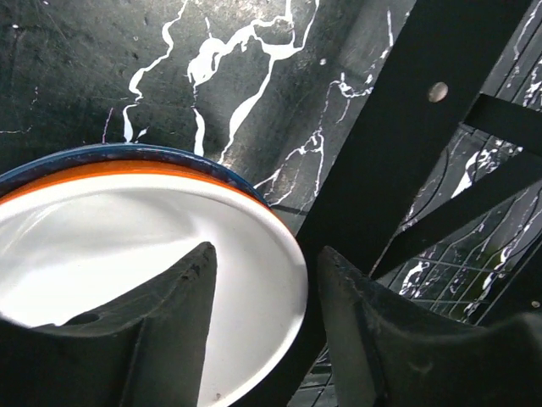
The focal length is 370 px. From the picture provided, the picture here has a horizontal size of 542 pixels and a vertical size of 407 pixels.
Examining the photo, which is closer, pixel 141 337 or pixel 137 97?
pixel 141 337

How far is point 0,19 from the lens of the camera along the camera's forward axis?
0.118 metres

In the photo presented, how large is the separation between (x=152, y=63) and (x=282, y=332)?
11.7 cm

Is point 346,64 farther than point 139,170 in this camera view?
Yes

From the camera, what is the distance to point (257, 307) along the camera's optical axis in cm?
14.4

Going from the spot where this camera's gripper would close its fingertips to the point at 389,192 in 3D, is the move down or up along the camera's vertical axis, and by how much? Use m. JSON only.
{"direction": "up", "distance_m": 0.023}

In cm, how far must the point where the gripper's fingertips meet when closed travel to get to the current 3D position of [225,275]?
1.9

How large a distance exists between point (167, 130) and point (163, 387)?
0.111 m

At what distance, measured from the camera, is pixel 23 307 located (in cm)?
13.6

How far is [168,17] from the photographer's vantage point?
5.48 inches

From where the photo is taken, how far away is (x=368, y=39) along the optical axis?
182 millimetres

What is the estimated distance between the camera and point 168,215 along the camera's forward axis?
157mm

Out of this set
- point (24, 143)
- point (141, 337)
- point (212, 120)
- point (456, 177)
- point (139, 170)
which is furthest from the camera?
point (456, 177)

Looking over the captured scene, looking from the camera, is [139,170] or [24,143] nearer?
[139,170]

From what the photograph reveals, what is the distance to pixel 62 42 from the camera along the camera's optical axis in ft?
0.420

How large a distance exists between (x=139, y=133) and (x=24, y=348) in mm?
128

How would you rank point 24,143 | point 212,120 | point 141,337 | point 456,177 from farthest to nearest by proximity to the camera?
1. point 456,177
2. point 212,120
3. point 24,143
4. point 141,337

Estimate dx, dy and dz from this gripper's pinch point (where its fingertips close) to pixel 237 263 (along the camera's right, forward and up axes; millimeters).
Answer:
(-11, -4, -5)

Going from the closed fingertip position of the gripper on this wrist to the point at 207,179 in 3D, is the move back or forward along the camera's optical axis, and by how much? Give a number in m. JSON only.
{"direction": "back", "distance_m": 0.048}

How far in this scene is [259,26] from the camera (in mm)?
156

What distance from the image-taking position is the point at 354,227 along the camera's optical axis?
16.1cm

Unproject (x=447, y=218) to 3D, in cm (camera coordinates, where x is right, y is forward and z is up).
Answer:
(6.5, 13.5, -0.5)

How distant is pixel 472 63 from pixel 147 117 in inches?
4.98

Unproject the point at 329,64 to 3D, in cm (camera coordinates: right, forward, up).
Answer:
(2.8, 17.8, 6.8)

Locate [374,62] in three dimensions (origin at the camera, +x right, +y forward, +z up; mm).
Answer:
(54, 190, 73)

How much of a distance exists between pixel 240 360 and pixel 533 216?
348 millimetres
